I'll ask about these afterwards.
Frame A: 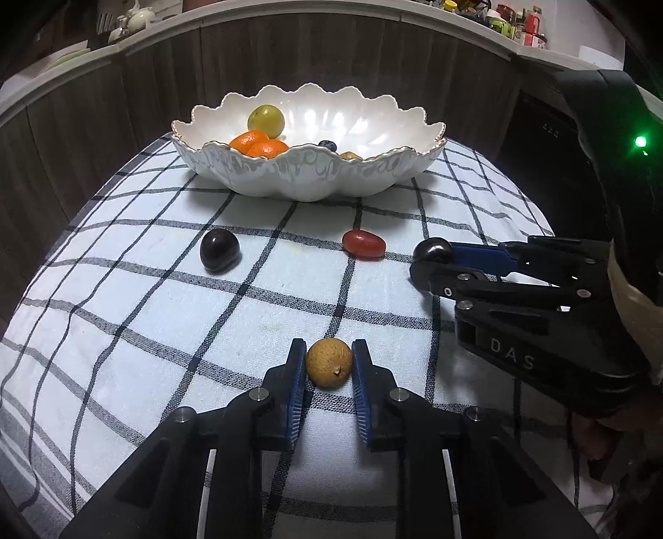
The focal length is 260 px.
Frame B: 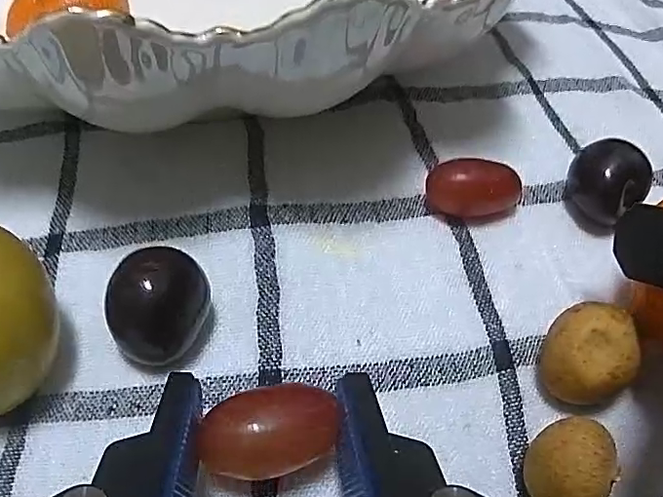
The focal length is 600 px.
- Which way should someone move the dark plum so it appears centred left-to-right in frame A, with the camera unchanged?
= left
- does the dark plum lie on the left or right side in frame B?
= left
